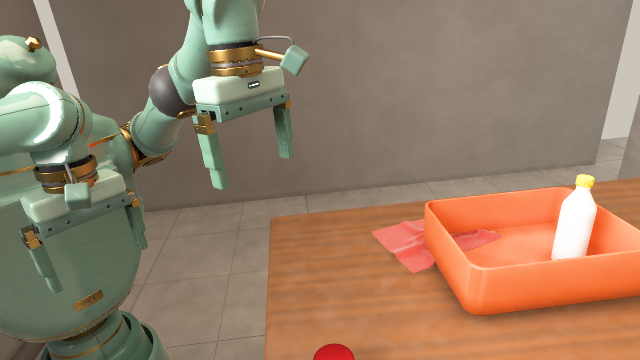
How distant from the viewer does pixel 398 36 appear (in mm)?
2719

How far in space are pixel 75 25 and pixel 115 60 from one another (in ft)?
0.990

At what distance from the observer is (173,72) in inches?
23.72

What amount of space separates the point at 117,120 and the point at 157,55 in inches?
22.35

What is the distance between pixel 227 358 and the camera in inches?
66.85

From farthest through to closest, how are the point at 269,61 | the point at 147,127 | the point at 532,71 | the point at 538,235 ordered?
the point at 532,71
the point at 269,61
the point at 538,235
the point at 147,127

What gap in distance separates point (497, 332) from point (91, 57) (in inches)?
112.72

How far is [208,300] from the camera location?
80.96 inches

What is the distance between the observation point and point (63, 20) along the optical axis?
8.143 feet

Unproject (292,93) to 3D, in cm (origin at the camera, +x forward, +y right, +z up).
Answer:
(280.8, -20.1, 63.4)

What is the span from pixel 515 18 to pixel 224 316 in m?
2.760

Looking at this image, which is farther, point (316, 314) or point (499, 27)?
point (499, 27)

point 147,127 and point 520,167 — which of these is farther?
point 520,167

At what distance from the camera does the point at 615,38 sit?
9.426 feet

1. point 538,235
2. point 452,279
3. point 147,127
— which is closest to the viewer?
point 147,127

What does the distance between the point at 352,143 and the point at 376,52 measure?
695 mm

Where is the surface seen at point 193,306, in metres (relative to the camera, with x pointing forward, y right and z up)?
(2.022, -0.667, -0.667)

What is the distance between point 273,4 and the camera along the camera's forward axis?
8.404ft

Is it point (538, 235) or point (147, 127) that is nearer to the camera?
point (147, 127)

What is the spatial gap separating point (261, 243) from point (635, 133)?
9.090 ft

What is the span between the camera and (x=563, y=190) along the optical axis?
1023 millimetres

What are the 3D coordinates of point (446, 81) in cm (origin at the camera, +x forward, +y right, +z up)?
(288.1, 95.1, 74.0)

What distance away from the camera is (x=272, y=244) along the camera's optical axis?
109.0cm
